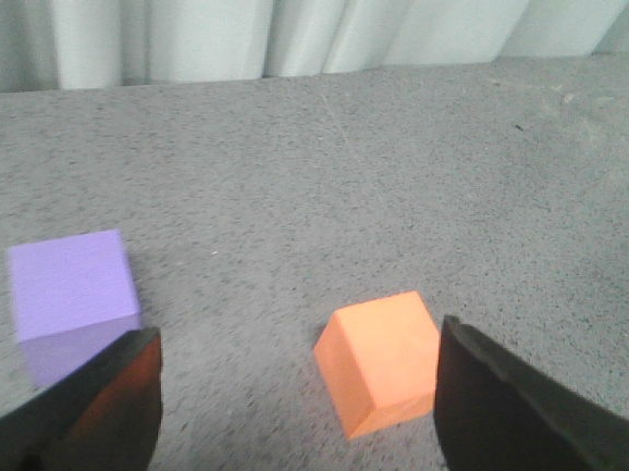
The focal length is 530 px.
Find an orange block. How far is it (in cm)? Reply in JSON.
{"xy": [375, 350], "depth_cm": 31.0}
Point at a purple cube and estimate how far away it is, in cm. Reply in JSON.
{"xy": [75, 304], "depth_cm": 29.2}
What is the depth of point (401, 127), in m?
0.54
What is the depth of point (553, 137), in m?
0.58
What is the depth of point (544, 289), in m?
0.45
